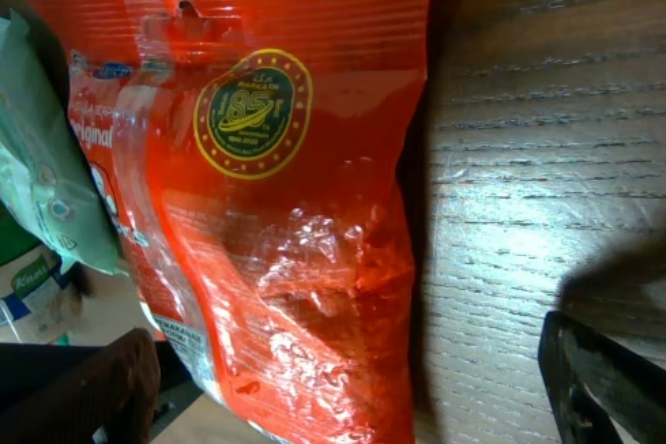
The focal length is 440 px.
Would it be accurate to say the packet located at (x=267, y=75) is farther from the camera than the pale green pouch? Answer: no
To crop this photo so the pale green pouch stays in but the packet located at (x=267, y=75) is cut off, which side should I trim from, right or left? Answer: right
If a cord tied at the lens exactly reached the pale green pouch, would it be too short for the packet located at (x=267, y=75)? Answer: no
A tight bounding box around the packet located at (x=267, y=75) must grow to also include the pale green pouch. Which side edge has to be pushed outward, the right or left one? Answer: left
